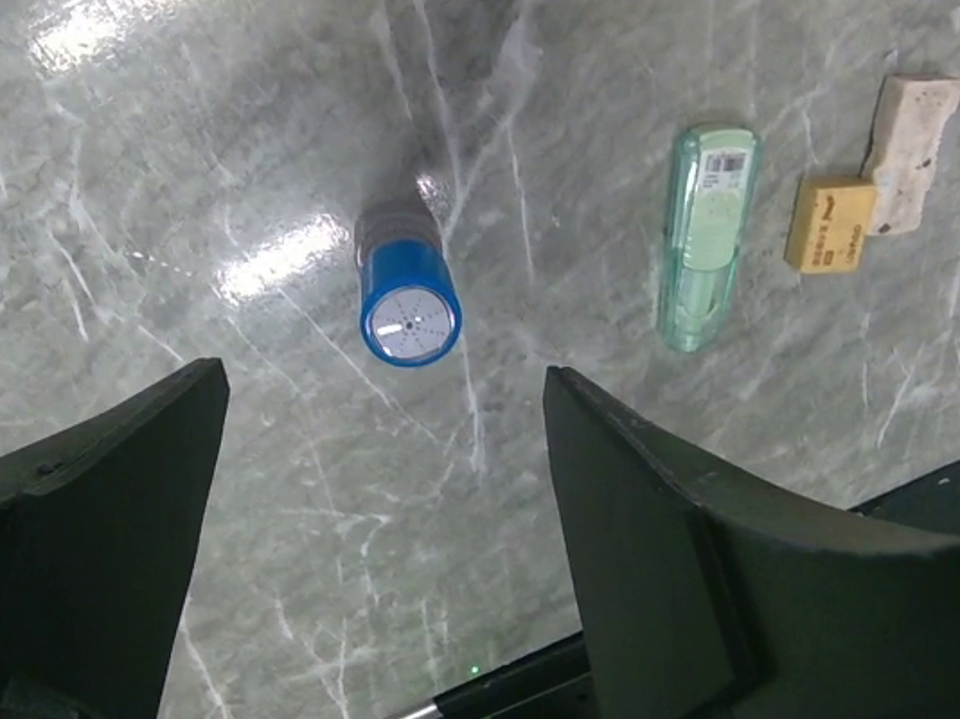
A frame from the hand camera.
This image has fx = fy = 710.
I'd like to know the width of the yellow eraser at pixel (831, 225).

I'd put it at 0.026 meters.

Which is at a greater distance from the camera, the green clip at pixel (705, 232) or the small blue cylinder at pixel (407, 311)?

The green clip is deeper.

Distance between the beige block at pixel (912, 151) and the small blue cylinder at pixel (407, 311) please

Approximately 0.187 meters.

